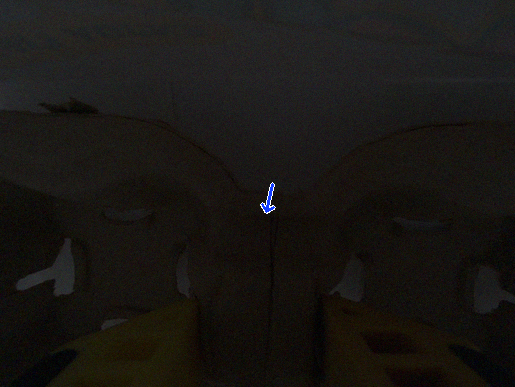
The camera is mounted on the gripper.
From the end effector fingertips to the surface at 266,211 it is 34 millimetres.
